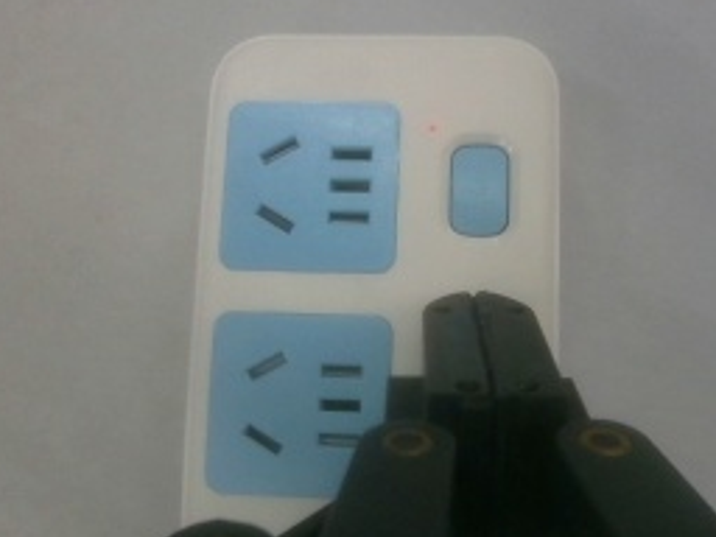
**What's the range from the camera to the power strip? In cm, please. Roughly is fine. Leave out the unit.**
12

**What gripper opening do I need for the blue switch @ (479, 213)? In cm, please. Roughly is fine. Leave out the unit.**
1

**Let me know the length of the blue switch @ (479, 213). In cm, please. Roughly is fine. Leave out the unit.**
2

